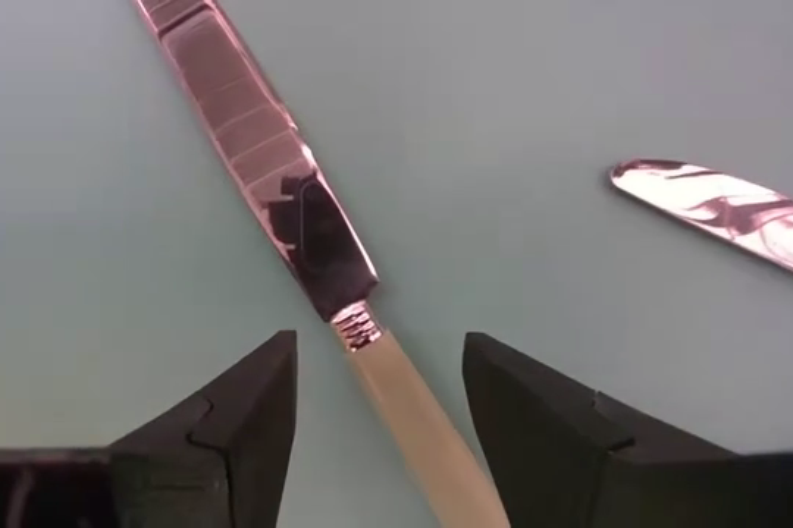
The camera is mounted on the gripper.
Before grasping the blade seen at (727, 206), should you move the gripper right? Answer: yep
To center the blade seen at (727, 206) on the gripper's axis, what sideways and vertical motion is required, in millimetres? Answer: right by 80 mm; up by 32 mm
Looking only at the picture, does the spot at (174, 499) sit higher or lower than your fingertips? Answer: lower
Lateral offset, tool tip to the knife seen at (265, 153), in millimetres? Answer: left by 27 mm
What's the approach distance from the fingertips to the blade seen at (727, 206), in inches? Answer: 0.4 in
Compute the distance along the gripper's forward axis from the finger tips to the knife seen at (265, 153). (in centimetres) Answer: 1.4 cm
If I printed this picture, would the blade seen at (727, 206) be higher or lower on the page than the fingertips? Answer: higher
